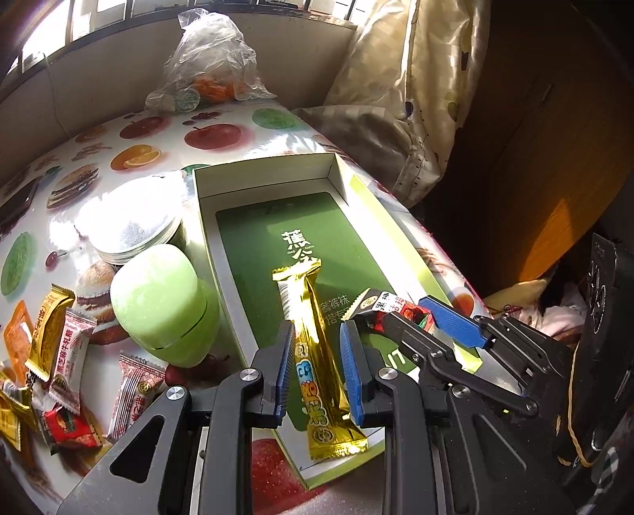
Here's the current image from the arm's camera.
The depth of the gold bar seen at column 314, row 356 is 5.1 in.
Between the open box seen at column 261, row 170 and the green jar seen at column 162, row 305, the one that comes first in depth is the green jar.
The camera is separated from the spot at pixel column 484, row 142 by 21.9 in.
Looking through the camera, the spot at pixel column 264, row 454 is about 4.5 in away.
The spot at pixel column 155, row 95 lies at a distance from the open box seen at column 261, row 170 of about 12.5 in.
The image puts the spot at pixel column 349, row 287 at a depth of 7.5 in.
